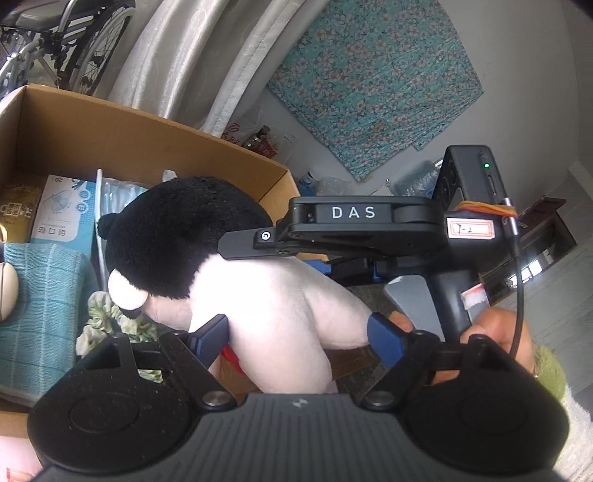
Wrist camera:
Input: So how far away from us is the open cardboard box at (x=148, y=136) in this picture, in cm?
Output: roughly 28.9 centimeters
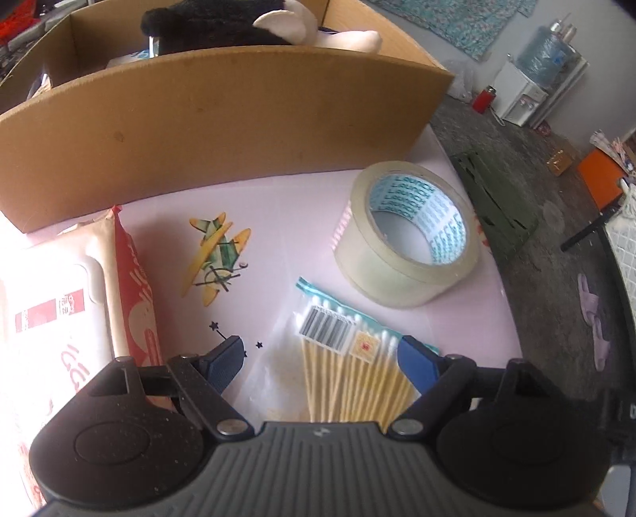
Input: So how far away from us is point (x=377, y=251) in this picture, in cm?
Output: roughly 17.9 centimeters
